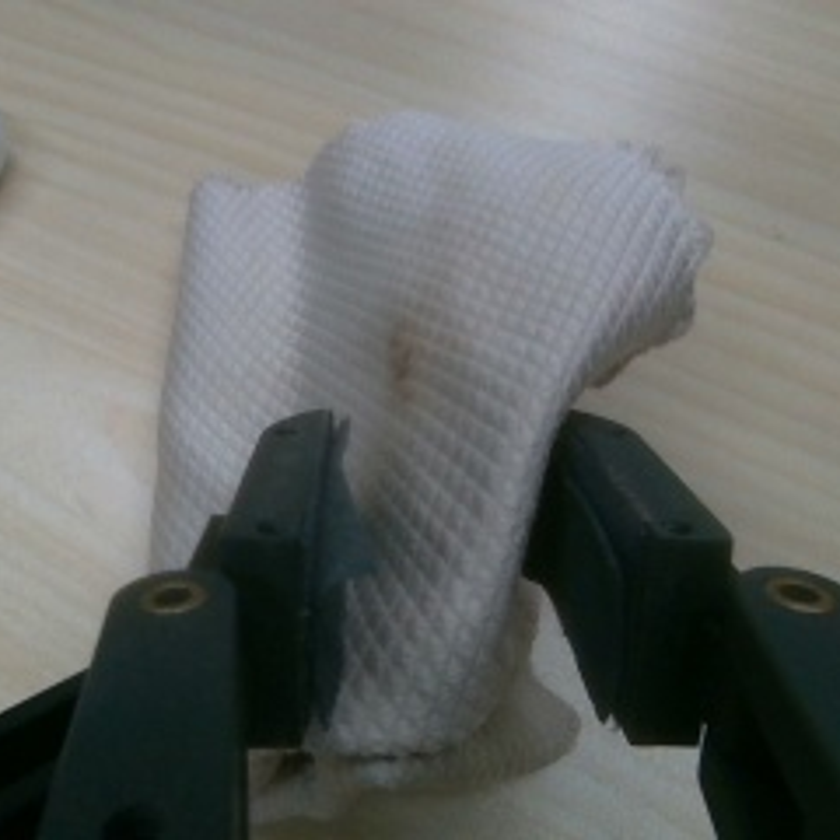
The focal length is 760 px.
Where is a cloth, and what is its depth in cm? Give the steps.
Position in the image: (428, 288)
Opposite edges: (359, 787), (465, 127)
Size in pixels = √((465 − 359)² + (787 − 127)²) = 668 px
Actual size ≈ 9.1 cm
Depth = focal length × actual size ÷ size in pixels = 760 × 9.1 ÷ 668 = 10.4 cm
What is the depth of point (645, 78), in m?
0.211
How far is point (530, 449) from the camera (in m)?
0.082
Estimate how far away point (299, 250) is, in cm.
15.2
